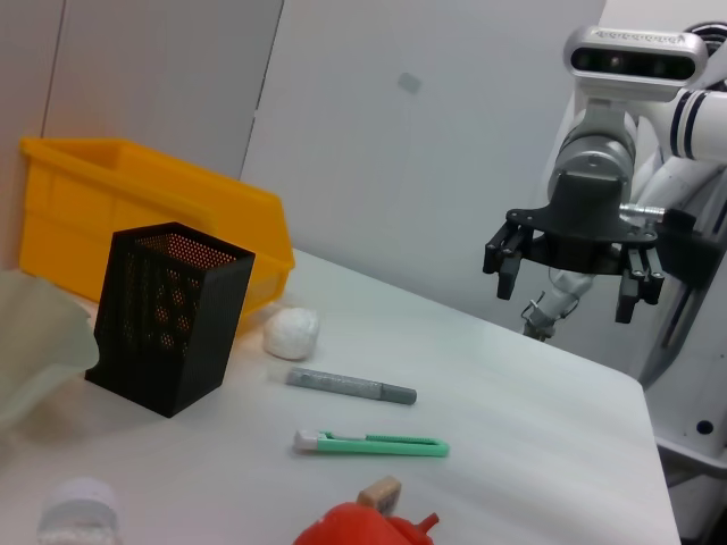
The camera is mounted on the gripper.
Of point 587,403 and point 266,394, the more remote from the camera is point 587,403.
As far as I can tell, point 278,77 is 96.0 centimeters from the camera.
The range from the camera to point 666,399 is 207.0 centimeters.
